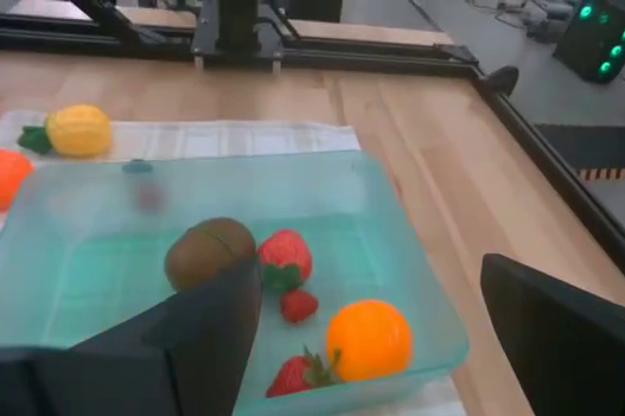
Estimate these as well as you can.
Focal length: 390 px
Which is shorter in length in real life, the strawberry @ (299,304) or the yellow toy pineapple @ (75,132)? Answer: the strawberry
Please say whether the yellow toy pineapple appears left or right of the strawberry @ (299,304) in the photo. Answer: left
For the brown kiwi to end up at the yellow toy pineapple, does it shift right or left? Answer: left
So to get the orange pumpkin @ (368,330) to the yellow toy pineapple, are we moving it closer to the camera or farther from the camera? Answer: farther
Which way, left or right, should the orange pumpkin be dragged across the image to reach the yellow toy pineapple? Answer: left
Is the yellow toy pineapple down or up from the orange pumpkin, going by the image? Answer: up
